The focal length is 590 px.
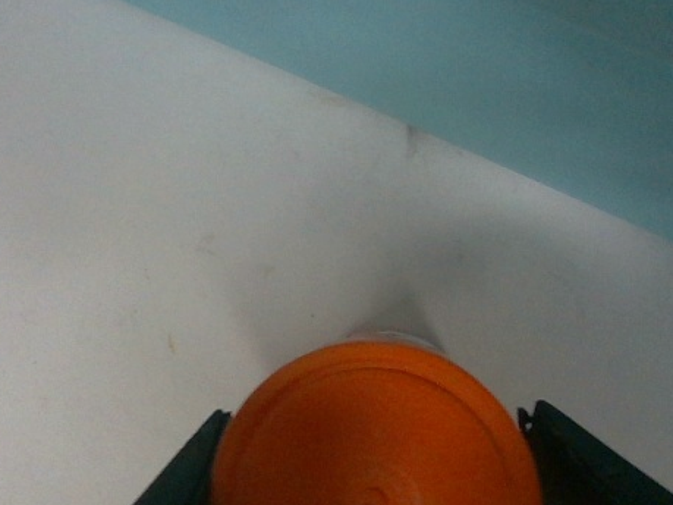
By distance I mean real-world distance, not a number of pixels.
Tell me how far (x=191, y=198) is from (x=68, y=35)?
6.7cm

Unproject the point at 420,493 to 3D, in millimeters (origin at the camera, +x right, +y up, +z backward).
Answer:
(11, -33, -78)

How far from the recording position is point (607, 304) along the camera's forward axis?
156 millimetres

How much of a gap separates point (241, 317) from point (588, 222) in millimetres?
98

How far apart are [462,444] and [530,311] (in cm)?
8.7

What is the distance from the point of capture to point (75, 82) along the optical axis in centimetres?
17.8

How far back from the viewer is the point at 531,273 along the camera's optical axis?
0.520 feet

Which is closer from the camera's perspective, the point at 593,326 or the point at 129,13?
the point at 593,326

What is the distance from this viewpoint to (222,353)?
16.3 cm

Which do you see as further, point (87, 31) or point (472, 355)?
point (87, 31)

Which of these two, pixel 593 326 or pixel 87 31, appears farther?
pixel 87 31

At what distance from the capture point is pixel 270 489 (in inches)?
3.13

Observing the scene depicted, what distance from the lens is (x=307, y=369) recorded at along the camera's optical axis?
82 mm

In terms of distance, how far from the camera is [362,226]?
0.540ft

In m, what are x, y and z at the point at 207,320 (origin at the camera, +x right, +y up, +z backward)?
(-0.037, -0.020, -0.165)

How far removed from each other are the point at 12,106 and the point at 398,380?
0.16 metres

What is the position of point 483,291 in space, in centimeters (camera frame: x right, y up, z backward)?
(3.9, -1.1, -15.9)

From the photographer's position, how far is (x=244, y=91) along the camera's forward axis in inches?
6.78

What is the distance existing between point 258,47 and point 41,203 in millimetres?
80

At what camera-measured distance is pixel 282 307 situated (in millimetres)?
163

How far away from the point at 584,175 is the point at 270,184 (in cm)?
8.4
